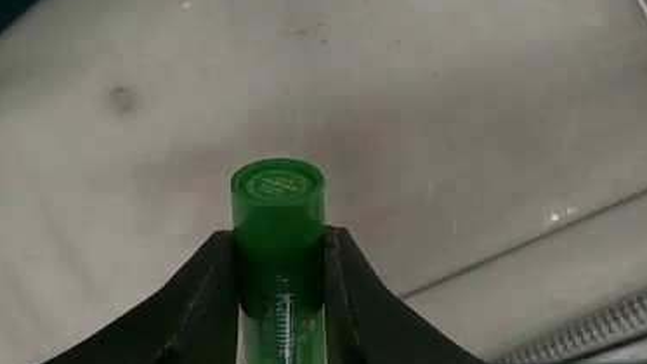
**Question:** State the distance between the gripper fingertips and the green-capped tube.
**Answer:** About 1.4cm.

